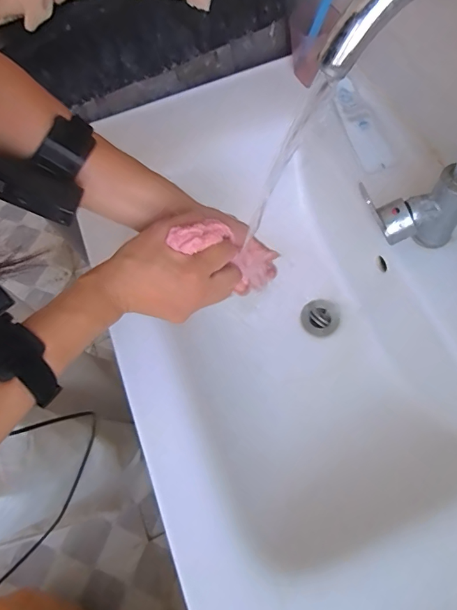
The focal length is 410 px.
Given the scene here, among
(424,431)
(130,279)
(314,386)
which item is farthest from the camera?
(314,386)

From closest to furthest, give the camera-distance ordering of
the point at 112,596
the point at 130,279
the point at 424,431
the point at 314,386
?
the point at 130,279 < the point at 424,431 < the point at 314,386 < the point at 112,596

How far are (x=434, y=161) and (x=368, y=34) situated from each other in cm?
37.2

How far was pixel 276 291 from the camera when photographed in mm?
647

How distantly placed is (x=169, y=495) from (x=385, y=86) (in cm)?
56.9

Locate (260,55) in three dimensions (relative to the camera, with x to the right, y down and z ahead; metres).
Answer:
(0.059, -0.428, 0.666)

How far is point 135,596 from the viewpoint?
1.083 metres

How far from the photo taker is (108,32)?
1.803 feet

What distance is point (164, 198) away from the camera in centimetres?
40.5

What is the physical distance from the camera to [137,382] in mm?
488

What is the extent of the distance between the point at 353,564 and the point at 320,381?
222 mm

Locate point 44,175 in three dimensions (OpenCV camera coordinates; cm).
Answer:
(-14.9, -11.1, 35.2)

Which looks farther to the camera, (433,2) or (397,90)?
(397,90)

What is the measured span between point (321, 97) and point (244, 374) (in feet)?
1.418

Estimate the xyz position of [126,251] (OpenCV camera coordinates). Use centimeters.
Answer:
(-8.9, -5.1, 37.8)

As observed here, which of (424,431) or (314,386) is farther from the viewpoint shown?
(314,386)

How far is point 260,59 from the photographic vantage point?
67.0 cm

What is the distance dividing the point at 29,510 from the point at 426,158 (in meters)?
0.709

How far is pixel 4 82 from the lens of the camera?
0.335 meters

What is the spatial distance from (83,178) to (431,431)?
0.477 meters

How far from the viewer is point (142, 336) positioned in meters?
0.515

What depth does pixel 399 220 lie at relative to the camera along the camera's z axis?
17.15 inches

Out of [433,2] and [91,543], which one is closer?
[433,2]
